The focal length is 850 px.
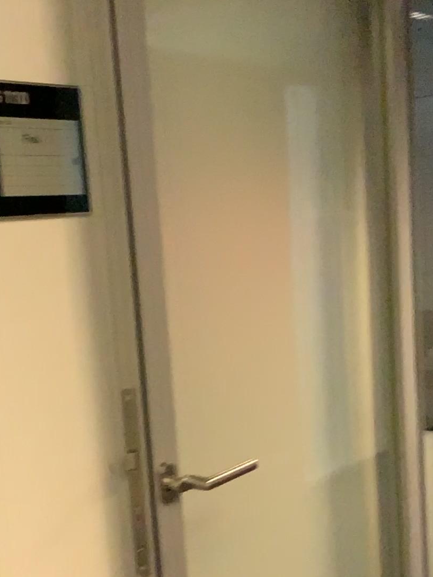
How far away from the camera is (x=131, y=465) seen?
1369mm

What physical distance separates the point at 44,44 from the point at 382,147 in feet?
2.92

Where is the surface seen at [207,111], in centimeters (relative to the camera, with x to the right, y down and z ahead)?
(-2, -35, 171)

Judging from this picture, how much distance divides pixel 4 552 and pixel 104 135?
69 cm

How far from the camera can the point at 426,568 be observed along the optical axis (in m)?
2.59

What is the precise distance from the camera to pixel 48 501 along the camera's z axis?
1.42m

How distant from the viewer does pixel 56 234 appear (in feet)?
4.69

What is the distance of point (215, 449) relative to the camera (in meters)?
1.74

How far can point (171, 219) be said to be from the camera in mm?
1643

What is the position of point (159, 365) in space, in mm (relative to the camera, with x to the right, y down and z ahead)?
(-101, 138, 1494)

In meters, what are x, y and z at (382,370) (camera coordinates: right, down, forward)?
(0.41, 0.20, 2.13)

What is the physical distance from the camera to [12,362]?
4.50 feet

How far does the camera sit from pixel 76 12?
135 centimetres

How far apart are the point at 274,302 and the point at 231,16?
603 millimetres

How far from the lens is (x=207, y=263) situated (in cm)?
172
